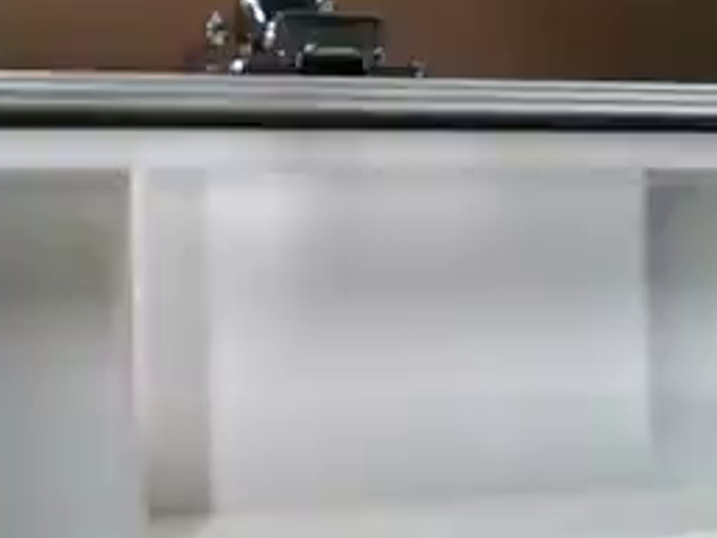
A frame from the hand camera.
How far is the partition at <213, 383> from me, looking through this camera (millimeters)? ~208 mm
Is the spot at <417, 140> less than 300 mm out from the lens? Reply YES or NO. YES
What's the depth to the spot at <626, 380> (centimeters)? ~23.3 cm
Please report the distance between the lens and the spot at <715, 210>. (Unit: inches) ~9.3 in
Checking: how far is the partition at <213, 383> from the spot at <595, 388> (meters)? ~0.079 m
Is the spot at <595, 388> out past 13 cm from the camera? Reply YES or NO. YES
